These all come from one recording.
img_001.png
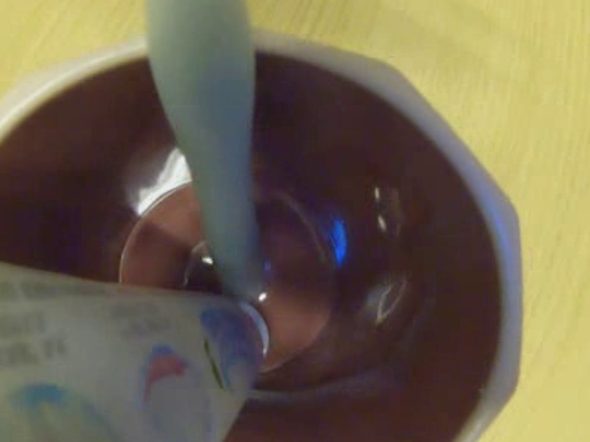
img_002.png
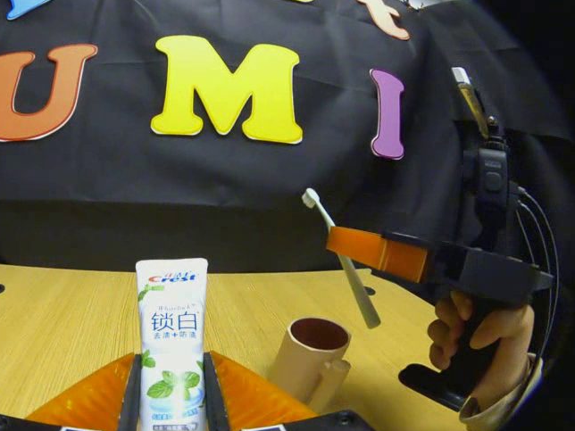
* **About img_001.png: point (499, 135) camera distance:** 20 centimeters
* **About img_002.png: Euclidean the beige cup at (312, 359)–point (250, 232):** 43 centimeters
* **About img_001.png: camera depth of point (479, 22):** 20 centimeters
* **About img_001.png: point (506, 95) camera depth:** 20 centimeters
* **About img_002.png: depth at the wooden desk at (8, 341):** 19 centimeters
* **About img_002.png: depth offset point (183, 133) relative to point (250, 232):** -11 centimeters
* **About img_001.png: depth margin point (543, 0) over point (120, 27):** 3 centimeters
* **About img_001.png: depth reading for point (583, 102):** 21 centimeters
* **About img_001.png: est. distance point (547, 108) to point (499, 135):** 4 centimeters
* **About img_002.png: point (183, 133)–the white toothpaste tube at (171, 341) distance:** 52 centimeters
